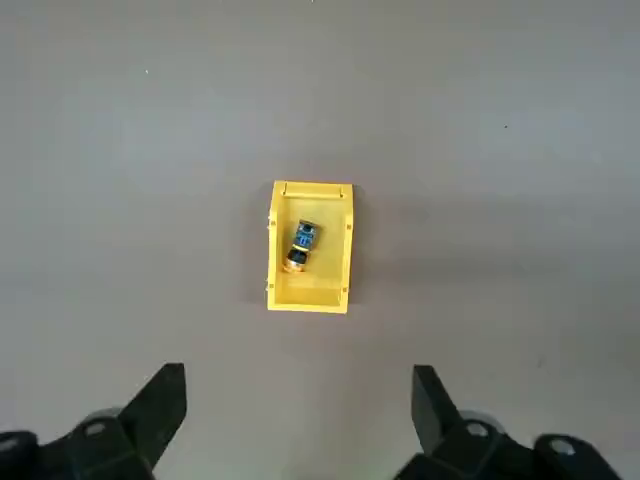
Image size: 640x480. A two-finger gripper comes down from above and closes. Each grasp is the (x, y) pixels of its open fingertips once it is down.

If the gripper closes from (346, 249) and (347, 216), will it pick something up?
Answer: No

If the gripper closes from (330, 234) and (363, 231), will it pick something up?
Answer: Yes

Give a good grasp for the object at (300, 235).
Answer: [[266, 250], [318, 250]]

